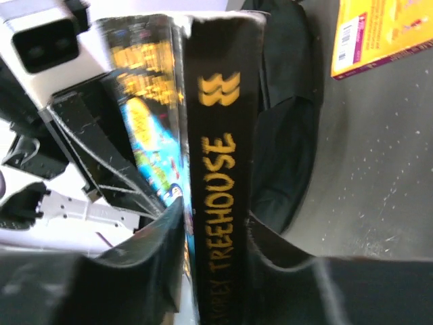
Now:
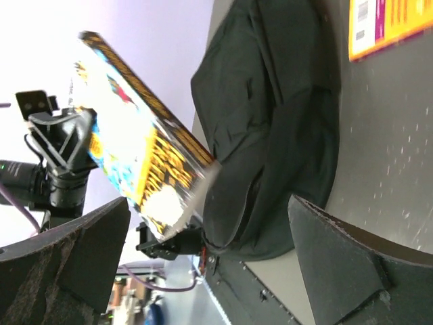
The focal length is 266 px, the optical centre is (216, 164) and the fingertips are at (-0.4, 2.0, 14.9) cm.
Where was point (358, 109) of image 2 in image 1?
[334, 121]
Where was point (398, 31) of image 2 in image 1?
[372, 55]
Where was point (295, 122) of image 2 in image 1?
[276, 126]
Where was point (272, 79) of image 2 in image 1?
[263, 87]
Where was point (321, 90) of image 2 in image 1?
[303, 100]
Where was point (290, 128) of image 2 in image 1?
[271, 131]
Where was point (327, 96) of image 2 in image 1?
[309, 107]
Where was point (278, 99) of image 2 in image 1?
[266, 105]
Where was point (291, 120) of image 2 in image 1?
[273, 124]
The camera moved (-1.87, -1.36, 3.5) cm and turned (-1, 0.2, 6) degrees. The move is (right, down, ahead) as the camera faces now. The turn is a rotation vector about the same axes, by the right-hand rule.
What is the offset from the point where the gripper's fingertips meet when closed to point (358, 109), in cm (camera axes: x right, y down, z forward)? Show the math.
In image 1: (334, 121)
Lens distortion: small
Corrected for the turn = (334, 121) rotated by (1, -0.2, -6) degrees = (328, 104)
Disparity in x = 328 - 358 = -30 px
Pixels from centre = 328 - 216 = 112 px
Depth = (focal length · move right - pixels from centre · move ahead) / disparity = (266 · (-1.87) - 112 · 3.5) / (-30) = (-497.42 - 392) / (-30) = -889.42 / (-30) = 29.6 cm
Right of the camera ≈ 16.0 cm
Down from the camera ≈ -6.2 cm
Offset = (right, down, depth) - fingertips = (16.0, -6.2, 29.6) - (-0.4, 2.0, 14.9) = (16.4, -8.2, 14.7) cm
Between the fingers? no
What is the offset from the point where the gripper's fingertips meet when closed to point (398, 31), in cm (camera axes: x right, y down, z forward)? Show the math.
In image 1: (372, 55)
Lens distortion: small
Corrected for the turn = (372, 55) rotated by (1, -0.2, -6) degrees = (359, 34)
Disparity in x = 359 - 398 = -39 px
Pixels from centre = 359 - 216 = 143 px
Depth = (focal length · move right - pixels from centre · move ahead) / disparity = (266 · (-1.87) - 143 · 3.5) / (-39) = (-497.42 - 500.5) / (-39) = -997.92 / (-39) = 25.6 cm
Right of the camera ≈ 17.8 cm
Down from the camera ≈ -13.0 cm
Offset = (right, down, depth) - fingertips = (17.8, -13.0, 25.6) - (-0.4, 2.0, 14.9) = (18.2, -15.0, 10.7) cm
Between the fingers? no
